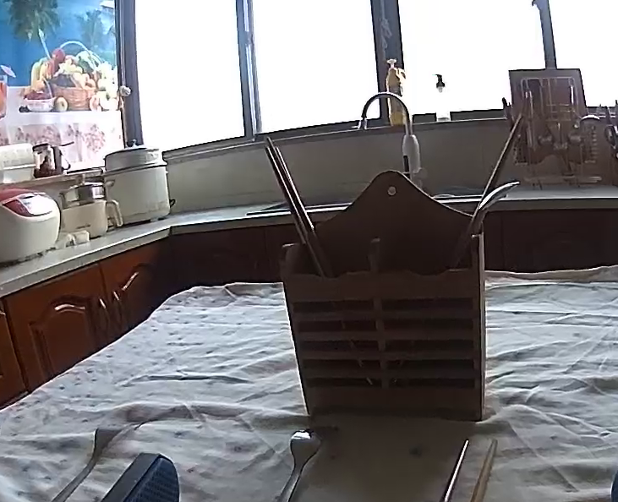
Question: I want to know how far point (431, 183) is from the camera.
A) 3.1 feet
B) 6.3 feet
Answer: B)

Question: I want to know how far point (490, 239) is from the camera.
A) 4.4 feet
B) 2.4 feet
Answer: A)

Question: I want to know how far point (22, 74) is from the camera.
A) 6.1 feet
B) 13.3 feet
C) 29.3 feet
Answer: A)

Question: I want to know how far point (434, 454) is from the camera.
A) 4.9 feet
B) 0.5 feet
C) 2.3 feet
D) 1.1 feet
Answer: D)

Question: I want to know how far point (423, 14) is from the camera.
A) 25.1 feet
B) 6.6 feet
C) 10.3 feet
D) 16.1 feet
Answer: B)

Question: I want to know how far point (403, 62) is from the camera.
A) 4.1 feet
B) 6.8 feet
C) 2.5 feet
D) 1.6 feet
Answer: B)

